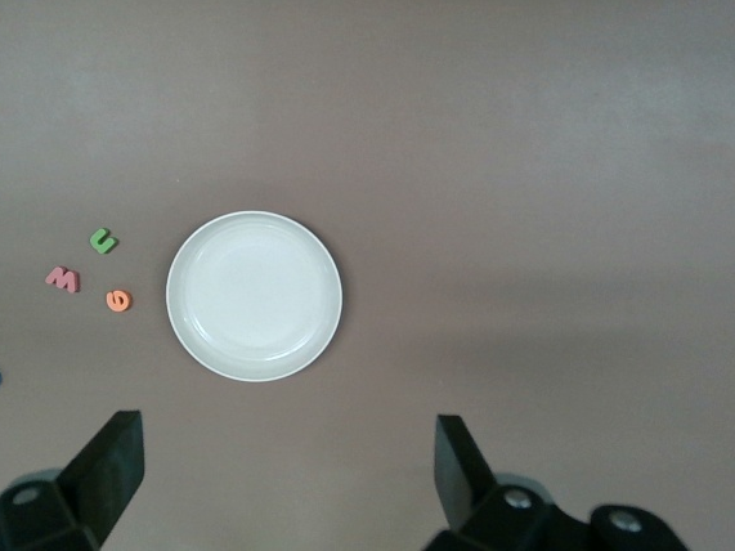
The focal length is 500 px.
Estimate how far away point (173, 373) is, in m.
0.604
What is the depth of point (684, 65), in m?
0.544
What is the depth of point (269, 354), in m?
0.593
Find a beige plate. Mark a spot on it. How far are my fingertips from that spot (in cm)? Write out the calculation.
Where the fingertips would meet: at (293, 425), depth ≈ 16.4 cm
Beige plate: at (254, 296), depth ≈ 58.3 cm
Ahead = object depth − fingertip depth = 58.3 − 16.4 = 41.9 cm
Right of the fingertips ≈ -7.3 cm
Down from the fingertips ≈ 0.2 cm
Total distance = √(ahead² + right² + down²) = √(41.9² + (-7.3)² + 0.2²) = 42.5 cm
